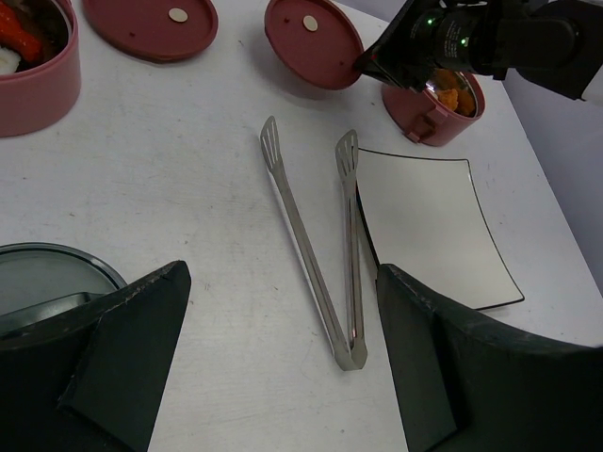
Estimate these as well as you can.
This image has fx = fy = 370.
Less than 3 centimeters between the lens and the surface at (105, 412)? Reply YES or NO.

NO

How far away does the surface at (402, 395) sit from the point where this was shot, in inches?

4.5 inches

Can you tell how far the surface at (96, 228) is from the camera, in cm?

31.0 centimeters

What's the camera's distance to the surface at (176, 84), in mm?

407 millimeters

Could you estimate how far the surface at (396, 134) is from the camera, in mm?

541 millimeters

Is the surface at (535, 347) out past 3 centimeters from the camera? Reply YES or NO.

YES

